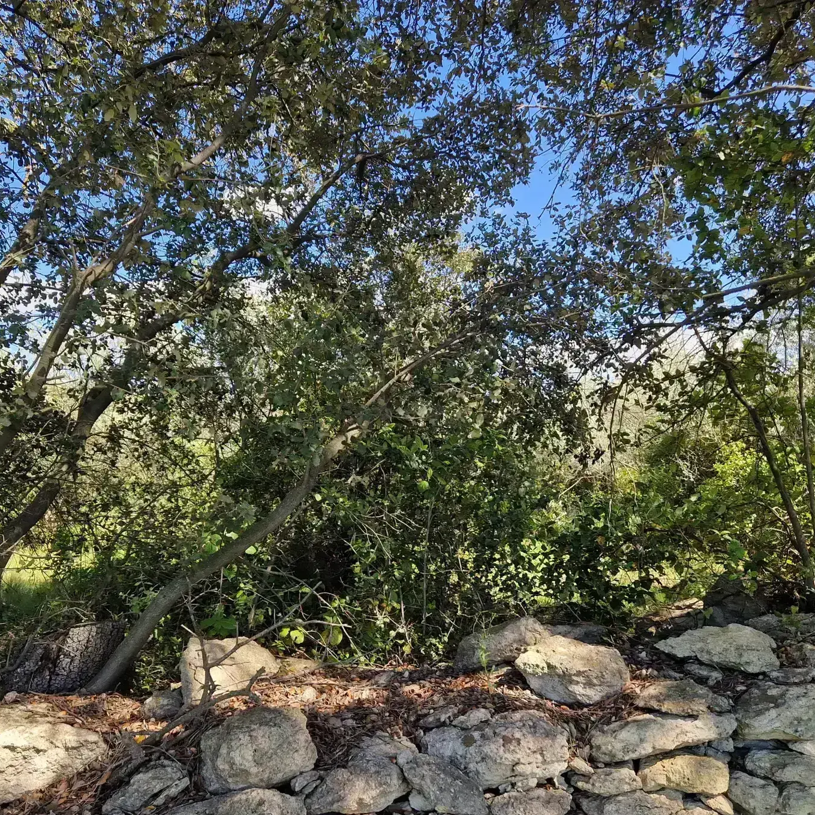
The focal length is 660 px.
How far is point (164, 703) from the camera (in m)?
3.096
